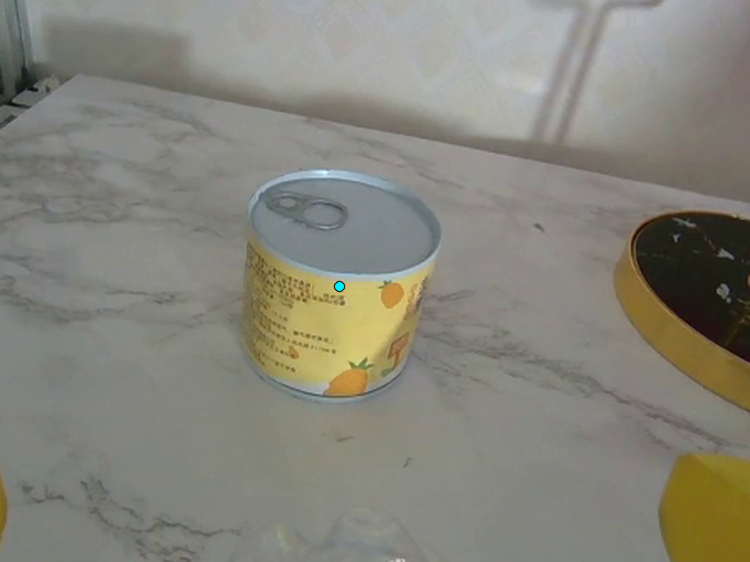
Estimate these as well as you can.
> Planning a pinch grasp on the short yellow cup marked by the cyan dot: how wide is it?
6.7 cm.
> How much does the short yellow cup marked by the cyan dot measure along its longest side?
9.4 cm.
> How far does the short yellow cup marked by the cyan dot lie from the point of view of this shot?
22.7 cm.
